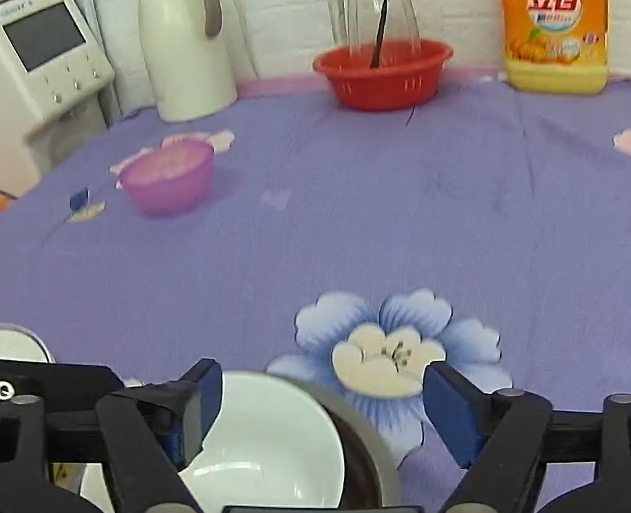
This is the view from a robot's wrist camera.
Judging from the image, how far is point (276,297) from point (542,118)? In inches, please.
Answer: 15.2
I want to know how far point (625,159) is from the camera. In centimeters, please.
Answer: 42.1
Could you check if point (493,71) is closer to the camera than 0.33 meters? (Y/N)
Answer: N.
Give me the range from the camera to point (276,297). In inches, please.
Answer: 14.1
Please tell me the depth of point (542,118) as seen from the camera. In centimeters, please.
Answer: 53.5
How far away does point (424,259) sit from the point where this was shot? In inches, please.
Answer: 14.4
